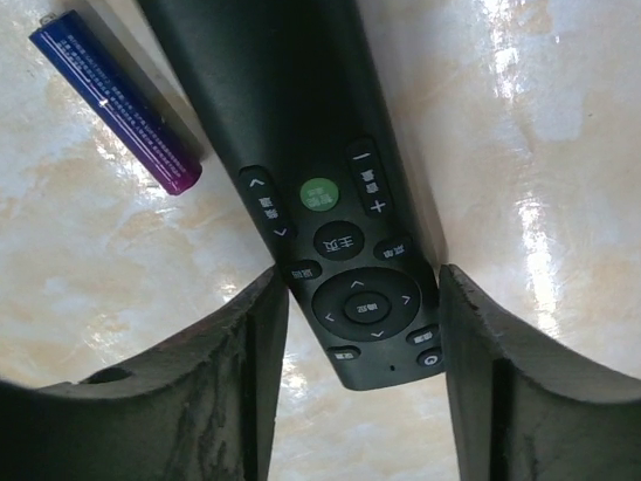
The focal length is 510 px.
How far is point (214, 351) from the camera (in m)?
0.083
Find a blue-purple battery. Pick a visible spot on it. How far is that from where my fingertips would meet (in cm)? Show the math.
Where the fingertips would meet: at (363, 273), depth ≈ 14.9 cm
Blue-purple battery: at (64, 41), depth ≈ 10.1 cm
Forward = object depth − fingertip depth = 10.1 − 14.9 = -4.8 cm
Right of the fingertips ≈ -5.9 cm
Down from the fingertips ≈ -5.3 cm
Total distance = √(forward² + right² + down²) = √((-4.8)² + (-5.9)² + (-5.3)²) = 9.3 cm
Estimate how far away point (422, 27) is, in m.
0.110
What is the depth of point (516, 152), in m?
0.130
